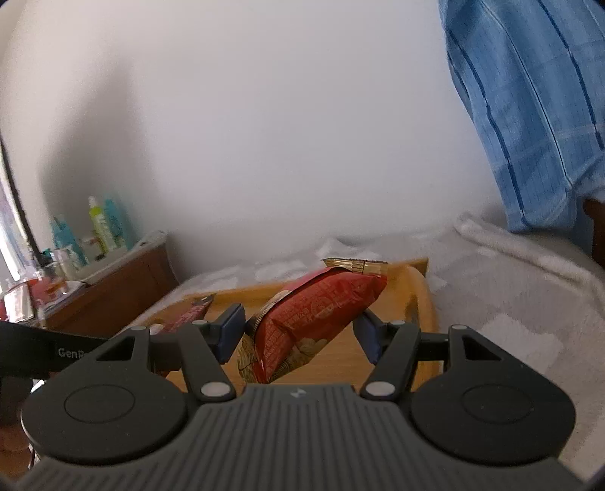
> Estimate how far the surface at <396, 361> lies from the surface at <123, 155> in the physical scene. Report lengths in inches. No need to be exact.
Around 36 in
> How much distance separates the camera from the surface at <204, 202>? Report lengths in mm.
Around 676 mm
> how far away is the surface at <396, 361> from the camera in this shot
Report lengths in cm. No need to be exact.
Around 7 cm
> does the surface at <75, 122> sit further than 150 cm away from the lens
No
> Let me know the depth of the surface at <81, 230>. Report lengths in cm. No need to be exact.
Around 90 cm
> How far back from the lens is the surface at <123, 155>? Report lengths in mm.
Around 722 mm
